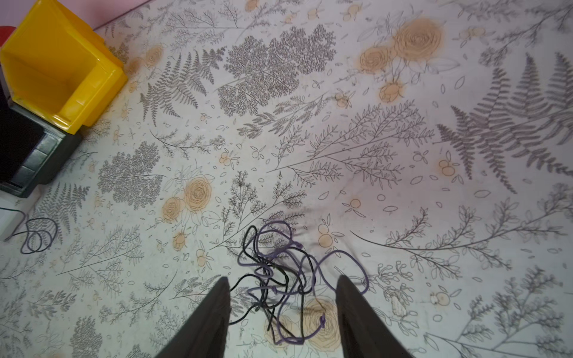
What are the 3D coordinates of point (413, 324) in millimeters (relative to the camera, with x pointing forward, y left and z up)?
(155, -101, -109)

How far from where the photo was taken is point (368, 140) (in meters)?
0.193

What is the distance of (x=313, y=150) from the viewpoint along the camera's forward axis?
208 mm

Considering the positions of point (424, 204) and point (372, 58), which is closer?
point (424, 204)

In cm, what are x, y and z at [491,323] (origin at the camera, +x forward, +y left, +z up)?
(14.2, -14.8, -9.9)

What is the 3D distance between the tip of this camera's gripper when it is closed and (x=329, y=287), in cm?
10.4

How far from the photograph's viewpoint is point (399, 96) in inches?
7.56

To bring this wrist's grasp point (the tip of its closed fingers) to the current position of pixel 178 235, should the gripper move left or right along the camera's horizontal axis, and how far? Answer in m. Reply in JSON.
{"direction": "left", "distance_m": 0.124}

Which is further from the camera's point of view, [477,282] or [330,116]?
[330,116]

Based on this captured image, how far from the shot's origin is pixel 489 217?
153 mm

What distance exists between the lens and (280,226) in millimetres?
203

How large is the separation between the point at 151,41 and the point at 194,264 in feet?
1.114

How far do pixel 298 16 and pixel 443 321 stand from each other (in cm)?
31.8

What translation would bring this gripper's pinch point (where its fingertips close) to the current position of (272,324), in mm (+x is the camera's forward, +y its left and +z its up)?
(93, 9, -81)

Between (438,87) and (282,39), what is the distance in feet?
0.585

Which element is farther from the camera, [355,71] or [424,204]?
[355,71]

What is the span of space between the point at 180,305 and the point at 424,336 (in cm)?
23.2

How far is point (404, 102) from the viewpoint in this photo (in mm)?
189

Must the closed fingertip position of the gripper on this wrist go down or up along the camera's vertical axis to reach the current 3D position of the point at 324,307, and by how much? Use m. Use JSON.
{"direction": "down", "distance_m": 0.059}

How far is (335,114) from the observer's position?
0.208 metres

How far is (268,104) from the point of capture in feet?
0.776

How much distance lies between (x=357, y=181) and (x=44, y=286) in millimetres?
461

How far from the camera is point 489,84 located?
0.170m

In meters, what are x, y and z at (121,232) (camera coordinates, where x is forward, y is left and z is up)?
(0.270, 0.218, -0.073)

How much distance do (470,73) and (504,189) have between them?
9.6 cm
